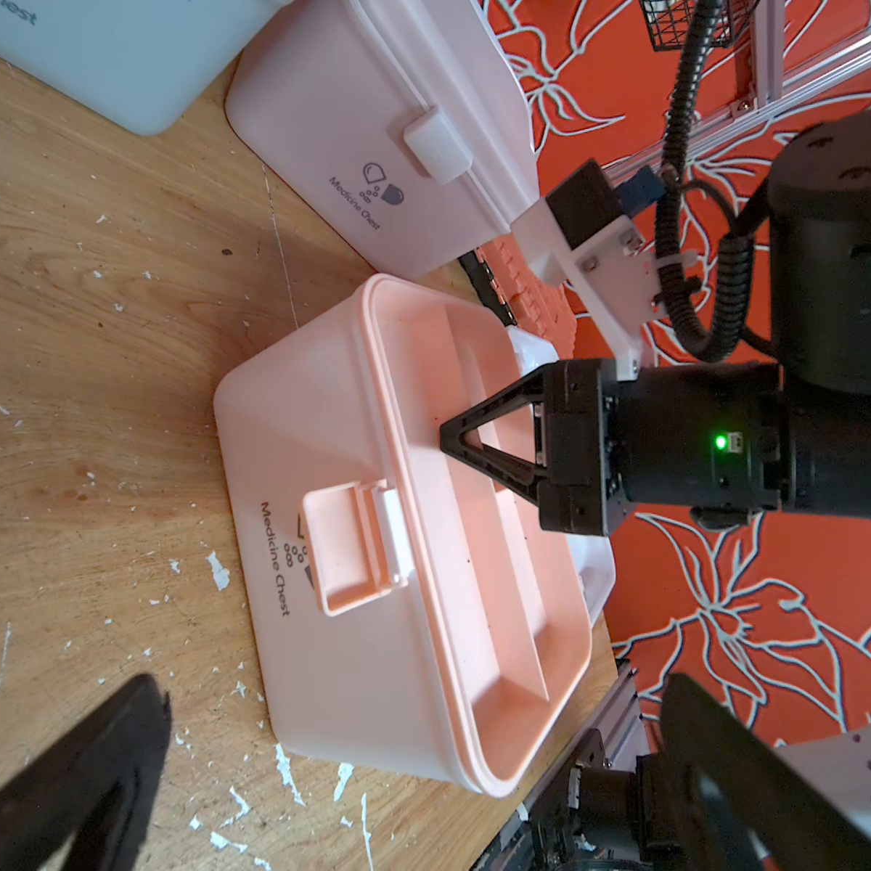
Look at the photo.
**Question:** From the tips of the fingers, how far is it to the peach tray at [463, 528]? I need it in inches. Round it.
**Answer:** 7

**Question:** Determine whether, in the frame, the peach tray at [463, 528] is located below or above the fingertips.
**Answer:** above

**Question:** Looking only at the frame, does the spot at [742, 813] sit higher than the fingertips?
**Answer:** no

